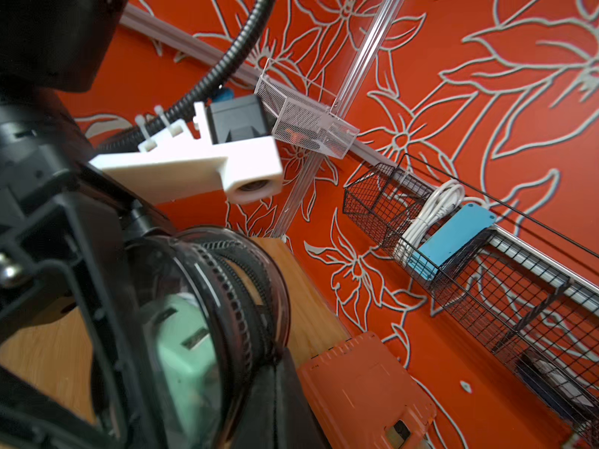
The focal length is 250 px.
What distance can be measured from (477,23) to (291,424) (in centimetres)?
73.9

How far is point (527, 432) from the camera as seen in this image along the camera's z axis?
473mm

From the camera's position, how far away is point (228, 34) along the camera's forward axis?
0.511m

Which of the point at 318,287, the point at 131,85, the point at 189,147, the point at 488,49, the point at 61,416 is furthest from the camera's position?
the point at 318,287

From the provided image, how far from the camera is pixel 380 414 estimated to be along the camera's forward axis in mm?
475

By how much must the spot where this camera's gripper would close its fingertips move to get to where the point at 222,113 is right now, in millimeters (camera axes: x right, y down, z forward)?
(-30, -100, 25)

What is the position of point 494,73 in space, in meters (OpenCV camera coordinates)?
(0.374, -0.273, 0.519)

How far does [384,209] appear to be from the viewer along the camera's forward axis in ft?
2.165

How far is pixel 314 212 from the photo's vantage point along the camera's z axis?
0.861 m

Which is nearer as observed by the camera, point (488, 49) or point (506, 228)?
point (506, 228)

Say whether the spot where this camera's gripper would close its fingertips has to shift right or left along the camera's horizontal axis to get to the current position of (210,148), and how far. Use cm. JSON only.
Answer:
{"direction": "left", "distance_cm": 3.4}

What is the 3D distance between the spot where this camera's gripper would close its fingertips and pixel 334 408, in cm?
42.4

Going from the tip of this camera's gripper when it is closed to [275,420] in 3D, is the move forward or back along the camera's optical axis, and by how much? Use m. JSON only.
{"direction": "back", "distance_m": 0.030}

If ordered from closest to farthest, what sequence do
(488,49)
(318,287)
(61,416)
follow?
(61,416)
(488,49)
(318,287)

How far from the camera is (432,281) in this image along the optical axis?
437 mm

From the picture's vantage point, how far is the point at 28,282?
0.218 feet

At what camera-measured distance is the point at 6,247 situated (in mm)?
60

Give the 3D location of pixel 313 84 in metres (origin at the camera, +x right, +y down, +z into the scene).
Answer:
(0.034, -0.362, 0.691)

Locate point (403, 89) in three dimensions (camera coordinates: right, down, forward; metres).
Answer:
(0.255, -0.317, 0.650)

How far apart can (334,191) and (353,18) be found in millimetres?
422

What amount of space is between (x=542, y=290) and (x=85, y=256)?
24.02 inches

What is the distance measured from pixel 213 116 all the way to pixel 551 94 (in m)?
0.596

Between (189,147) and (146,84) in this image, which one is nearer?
(189,147)

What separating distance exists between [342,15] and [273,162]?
0.694 metres

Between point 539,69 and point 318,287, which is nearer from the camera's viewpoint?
point 539,69

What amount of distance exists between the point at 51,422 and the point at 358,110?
2.657 feet

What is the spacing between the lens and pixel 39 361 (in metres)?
0.323
